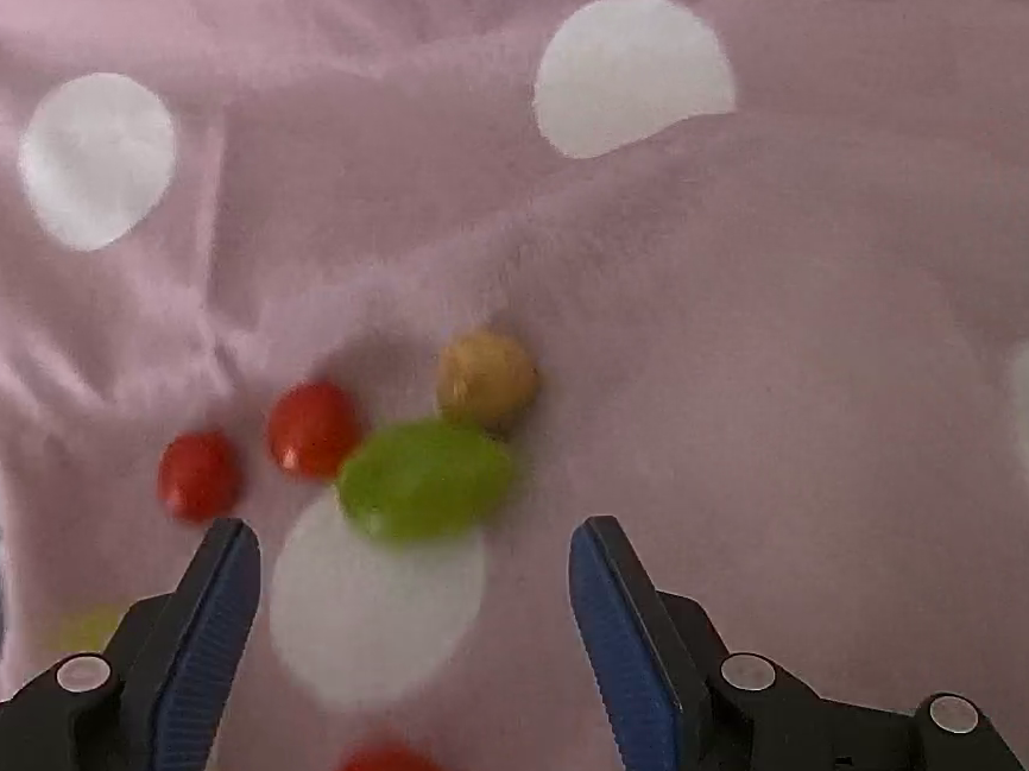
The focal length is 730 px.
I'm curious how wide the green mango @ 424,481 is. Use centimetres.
Best guess: 3.0 centimetres.
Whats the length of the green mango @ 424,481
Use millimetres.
It measures roughly 45 millimetres.
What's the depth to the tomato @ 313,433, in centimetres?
Maybe 20.7 centimetres.
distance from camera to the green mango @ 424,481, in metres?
0.174 metres from the camera.
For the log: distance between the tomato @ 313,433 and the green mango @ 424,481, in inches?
Around 1.8 inches, point to point.
